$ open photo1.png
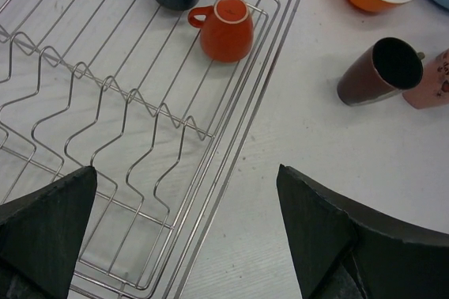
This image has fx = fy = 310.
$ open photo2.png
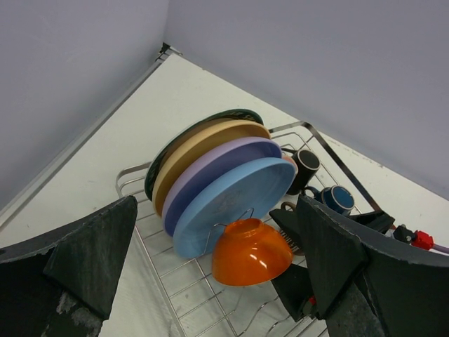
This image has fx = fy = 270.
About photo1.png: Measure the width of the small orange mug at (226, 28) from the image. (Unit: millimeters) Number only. 63
